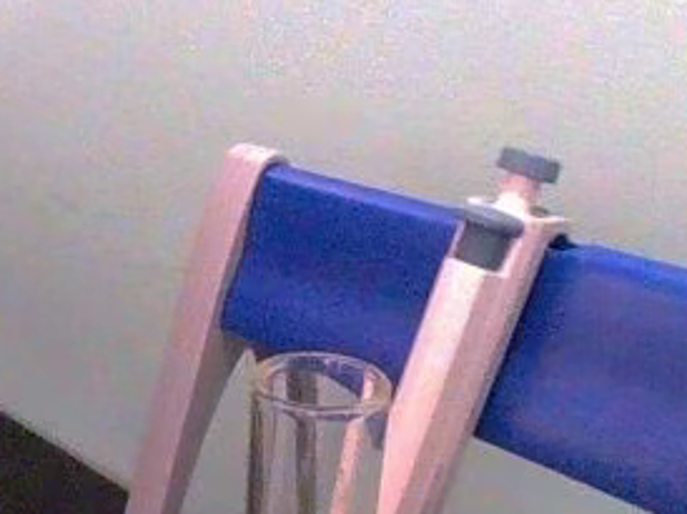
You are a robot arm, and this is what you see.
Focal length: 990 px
the camera and point (658, 196) less than 77 cm apart? (yes/no)
Answer:
yes
the depth at point (239, 455) (centimeters)? A rough figure will do. Leave out the unit.
Answer:
59
For this image, determine the depth of point (324, 312). Use centimeters. A rough figure will do. Leave out the unit.
Answer:
37
Between point (452, 99) and point (585, 409), which is further from where the shot was taken?
Answer:
point (452, 99)
If I'm looking through this camera, how far away is point (402, 81) (centimeters)? A rough figure will do. Leave out the unit.
Answer:
48
Looking at this photo, what's the depth of point (450, 8) (centimeters)? A rough figure will do. Leave out the unit.
Answer:
45
